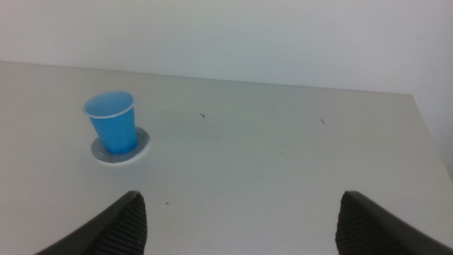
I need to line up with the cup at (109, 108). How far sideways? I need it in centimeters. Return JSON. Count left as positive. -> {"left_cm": 17.6}
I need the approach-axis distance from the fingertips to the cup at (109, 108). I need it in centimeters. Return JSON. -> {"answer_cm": 34.2}
